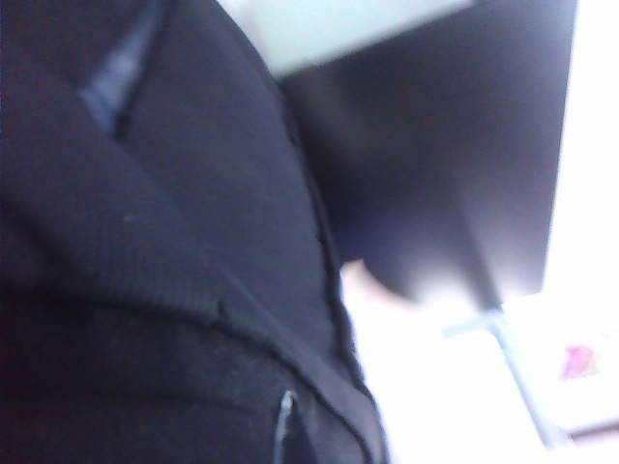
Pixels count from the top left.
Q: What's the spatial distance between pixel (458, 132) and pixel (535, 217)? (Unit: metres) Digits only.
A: 0.205
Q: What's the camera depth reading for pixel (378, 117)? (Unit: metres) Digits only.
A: 0.488
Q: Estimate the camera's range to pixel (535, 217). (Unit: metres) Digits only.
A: 0.624
